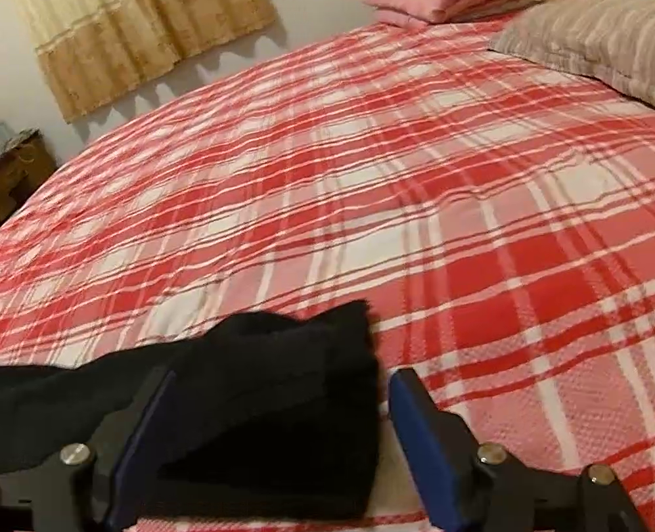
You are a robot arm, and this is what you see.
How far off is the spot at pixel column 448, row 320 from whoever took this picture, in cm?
19.6 centimeters

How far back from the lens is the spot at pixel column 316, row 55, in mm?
1134 millimeters

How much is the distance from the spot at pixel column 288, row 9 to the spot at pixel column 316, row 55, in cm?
120.9 centimeters

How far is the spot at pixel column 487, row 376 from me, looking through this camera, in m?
0.161 meters

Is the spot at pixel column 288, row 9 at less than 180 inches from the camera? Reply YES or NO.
YES

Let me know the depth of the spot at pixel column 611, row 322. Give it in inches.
5.9 inches

